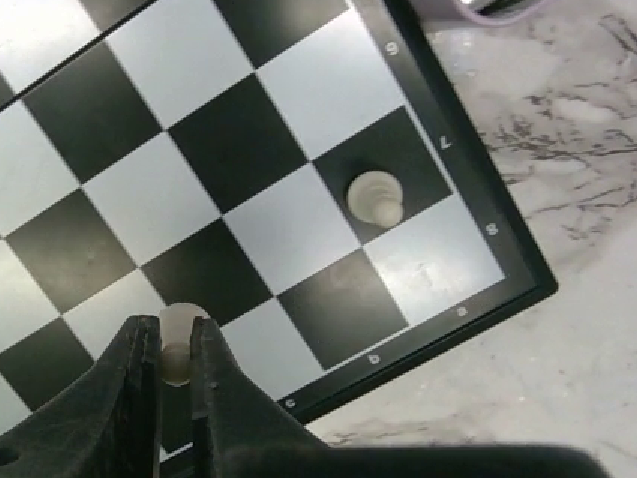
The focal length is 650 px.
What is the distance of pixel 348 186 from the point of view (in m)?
0.20

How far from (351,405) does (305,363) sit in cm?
3.6

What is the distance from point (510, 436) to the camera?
0.25 metres

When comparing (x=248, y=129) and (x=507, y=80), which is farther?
(x=507, y=80)

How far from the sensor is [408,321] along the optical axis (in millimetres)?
218

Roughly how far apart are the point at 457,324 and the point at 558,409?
0.205 ft

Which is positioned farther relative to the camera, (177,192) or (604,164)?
(604,164)

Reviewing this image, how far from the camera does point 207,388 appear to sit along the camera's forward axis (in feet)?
0.32

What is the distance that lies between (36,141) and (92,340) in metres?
0.07

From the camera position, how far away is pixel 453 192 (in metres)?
0.21

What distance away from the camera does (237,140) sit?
7.64 inches

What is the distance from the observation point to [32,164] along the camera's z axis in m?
0.19

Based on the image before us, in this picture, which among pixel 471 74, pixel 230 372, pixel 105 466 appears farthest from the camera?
pixel 471 74

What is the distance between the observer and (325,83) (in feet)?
0.63

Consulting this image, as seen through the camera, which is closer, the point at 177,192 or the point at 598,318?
the point at 177,192

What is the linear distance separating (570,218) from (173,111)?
0.441 ft

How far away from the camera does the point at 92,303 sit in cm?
20.3

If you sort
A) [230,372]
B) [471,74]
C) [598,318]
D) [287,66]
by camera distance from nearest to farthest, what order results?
[230,372] < [287,66] < [471,74] < [598,318]

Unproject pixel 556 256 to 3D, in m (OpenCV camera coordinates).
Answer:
(0.078, 0.006, 0.235)

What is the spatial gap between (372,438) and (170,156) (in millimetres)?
130

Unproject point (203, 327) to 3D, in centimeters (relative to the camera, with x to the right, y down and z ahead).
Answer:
(-2.4, 1.8, 13.3)

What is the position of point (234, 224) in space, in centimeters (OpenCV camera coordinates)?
(-2.6, -0.5, 20.1)

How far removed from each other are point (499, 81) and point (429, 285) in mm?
67
